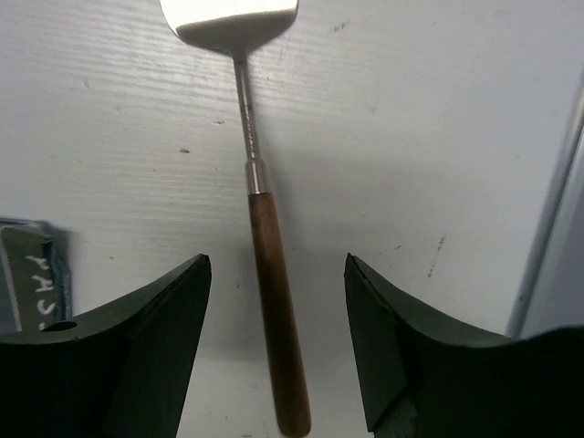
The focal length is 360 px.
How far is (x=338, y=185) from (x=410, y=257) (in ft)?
0.188

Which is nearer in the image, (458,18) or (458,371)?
(458,371)

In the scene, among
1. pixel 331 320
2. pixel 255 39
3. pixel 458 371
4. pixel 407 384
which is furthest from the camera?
pixel 331 320

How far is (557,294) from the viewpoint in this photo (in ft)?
0.694

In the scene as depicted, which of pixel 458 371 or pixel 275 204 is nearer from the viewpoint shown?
pixel 458 371

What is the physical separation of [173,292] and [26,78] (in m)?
0.129

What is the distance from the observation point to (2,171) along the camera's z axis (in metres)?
0.166

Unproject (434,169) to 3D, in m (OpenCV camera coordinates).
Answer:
(0.073, -0.028, 0.182)

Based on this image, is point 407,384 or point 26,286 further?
point 26,286

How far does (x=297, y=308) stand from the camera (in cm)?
19.6

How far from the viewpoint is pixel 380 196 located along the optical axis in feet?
0.602

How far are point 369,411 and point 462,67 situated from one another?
0.157 meters

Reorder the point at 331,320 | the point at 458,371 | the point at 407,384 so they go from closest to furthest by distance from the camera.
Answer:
the point at 458,371 < the point at 407,384 < the point at 331,320

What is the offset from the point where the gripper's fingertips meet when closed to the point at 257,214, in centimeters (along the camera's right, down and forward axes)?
(-1.0, -2.1, 1.5)

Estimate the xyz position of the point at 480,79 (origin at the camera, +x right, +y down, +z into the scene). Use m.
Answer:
(0.091, -0.070, 0.171)

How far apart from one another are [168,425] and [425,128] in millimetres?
164

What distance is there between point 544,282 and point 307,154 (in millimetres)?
160

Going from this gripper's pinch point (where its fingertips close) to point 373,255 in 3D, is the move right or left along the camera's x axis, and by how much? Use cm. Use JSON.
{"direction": "right", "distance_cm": 5.0}

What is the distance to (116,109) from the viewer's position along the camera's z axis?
162mm

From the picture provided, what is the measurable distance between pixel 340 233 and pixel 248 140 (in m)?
0.066

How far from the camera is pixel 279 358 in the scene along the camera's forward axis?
15.3 cm

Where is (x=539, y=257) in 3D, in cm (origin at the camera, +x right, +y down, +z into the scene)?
(14.1, 1.9, 20.2)

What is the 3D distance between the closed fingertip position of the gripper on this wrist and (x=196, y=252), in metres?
0.055

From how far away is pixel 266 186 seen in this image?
17.0cm

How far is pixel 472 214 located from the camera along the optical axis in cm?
19.0

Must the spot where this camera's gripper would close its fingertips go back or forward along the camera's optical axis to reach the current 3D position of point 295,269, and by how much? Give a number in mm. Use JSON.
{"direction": "forward", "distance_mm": 41}

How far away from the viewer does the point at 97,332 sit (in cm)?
7.0
